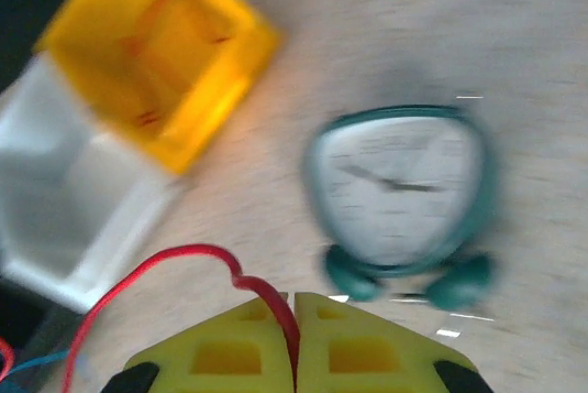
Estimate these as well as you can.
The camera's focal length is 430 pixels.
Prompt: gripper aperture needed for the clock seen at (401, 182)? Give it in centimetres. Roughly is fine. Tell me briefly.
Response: The clock seen at (401, 182): about 9 cm.

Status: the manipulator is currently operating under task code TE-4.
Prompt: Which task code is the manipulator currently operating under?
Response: The manipulator is operating under task code TE-4.

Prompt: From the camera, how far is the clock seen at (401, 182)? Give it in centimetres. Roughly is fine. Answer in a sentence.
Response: I'd say 20 cm.

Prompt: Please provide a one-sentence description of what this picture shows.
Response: The picture shows a yellow gripper with a red cord at its fingertips above a pale surface, on which there are a teal twin-bell clock and yellow and white containers.

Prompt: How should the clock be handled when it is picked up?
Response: Grip the body gently, avoiding the face.

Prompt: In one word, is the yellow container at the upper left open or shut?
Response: Open.

